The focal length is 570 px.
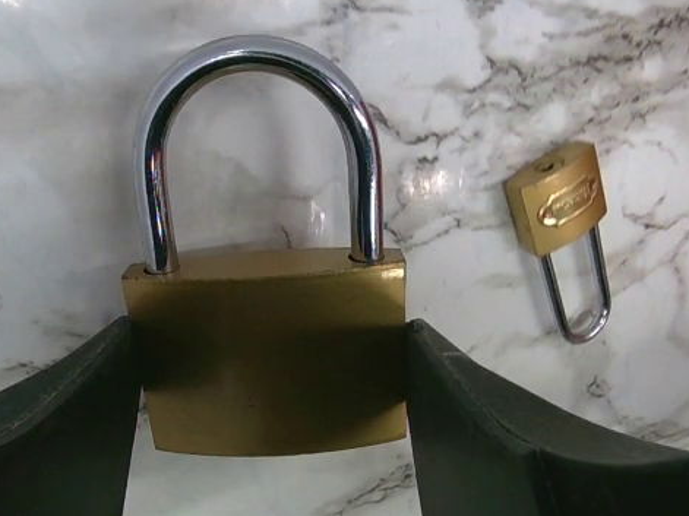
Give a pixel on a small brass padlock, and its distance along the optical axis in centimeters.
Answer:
(566,231), 18.6 centimeters

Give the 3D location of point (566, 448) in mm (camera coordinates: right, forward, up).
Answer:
(26, 70, -23)

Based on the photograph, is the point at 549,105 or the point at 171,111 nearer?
the point at 171,111

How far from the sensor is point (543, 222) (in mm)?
183

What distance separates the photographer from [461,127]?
0.564ft

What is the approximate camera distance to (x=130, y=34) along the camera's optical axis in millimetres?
126

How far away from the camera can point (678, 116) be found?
208 mm

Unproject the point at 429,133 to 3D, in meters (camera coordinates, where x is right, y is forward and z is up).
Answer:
(0.024, 0.168, 0.036)

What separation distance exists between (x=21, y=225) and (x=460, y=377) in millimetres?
104

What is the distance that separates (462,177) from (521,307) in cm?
5.7

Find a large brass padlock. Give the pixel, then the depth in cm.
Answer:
(266,355), 13.5 cm

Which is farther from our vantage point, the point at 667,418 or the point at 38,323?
the point at 667,418

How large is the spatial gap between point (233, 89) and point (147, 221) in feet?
0.131

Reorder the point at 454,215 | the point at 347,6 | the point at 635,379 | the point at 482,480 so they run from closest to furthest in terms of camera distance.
the point at 482,480 → the point at 347,6 → the point at 454,215 → the point at 635,379

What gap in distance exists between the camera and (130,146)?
13.4 cm

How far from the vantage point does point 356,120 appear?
0.125 metres

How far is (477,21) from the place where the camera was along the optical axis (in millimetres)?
163

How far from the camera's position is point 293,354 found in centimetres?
13.5

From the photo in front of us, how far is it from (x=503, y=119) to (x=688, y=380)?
16.7 cm
